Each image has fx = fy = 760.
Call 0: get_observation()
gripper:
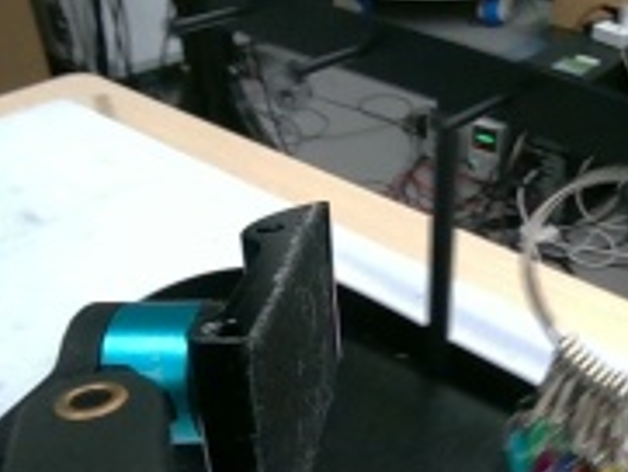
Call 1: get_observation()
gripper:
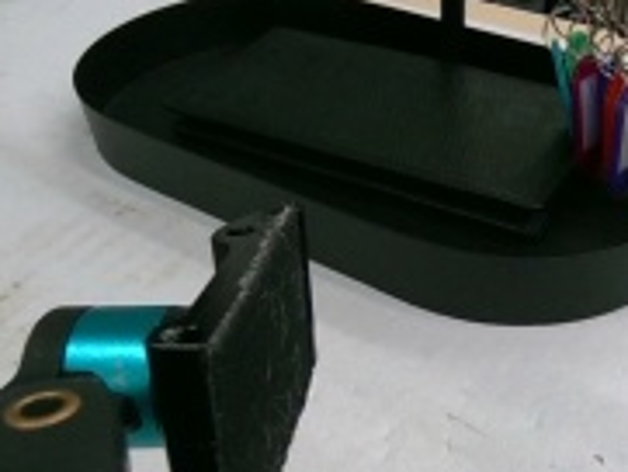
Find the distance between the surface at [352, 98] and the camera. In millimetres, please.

The surface at [352, 98] appears at a camera distance of 345 millimetres.

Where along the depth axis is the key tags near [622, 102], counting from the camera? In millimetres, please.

The key tags near [622, 102] is at a depth of 261 millimetres.

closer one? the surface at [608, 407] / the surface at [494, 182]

Depth-wise, of the surface at [608, 407] and the surface at [494, 182], the nearer is the surface at [608, 407].

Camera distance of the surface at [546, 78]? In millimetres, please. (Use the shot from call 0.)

Seen from the camera, the surface at [546, 78] lies at a depth of 254 millimetres.

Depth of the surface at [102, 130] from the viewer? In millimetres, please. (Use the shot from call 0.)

The surface at [102, 130] is at a depth of 685 millimetres.

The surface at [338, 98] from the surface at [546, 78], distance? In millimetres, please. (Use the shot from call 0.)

Taking depth into account, the surface at [338, 98] and the surface at [546, 78] are 2232 millimetres apart.

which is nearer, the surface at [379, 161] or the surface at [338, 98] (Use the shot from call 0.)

In the comparison between the surface at [379, 161] and the surface at [338, 98], the closer to the camera is the surface at [379, 161].

